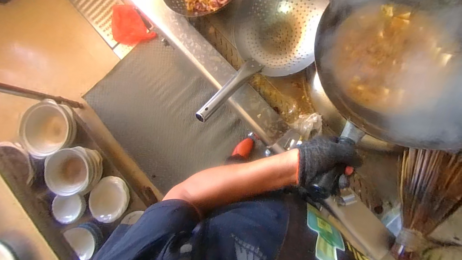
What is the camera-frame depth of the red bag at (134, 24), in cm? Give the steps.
Opposite edges: (111, 32), (156, 32)
Actual size parallel to the image plane ~ 32.4 cm
Size in pixels = 156 - 111 = 45 px
Focal length ~ 200 px
Depth = focal length * actual size / size in pixels = 200 * 32.4 / 45 = 144.0 cm
